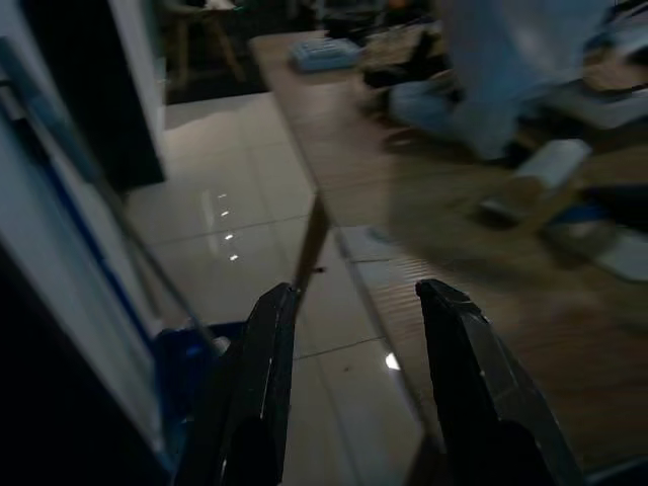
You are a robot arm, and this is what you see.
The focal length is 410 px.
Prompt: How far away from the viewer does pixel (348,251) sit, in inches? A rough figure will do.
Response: Pixel (348,251) sits about 11 inches away.

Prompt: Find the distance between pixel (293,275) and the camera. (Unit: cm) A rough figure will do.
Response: That's 116 centimeters.

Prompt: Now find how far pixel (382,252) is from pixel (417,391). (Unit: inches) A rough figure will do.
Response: That's roughly 4 inches.

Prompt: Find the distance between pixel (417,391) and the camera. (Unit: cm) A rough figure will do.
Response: Approximately 20 centimeters.

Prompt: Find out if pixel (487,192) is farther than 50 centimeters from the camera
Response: no

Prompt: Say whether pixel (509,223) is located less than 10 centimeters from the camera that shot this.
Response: no

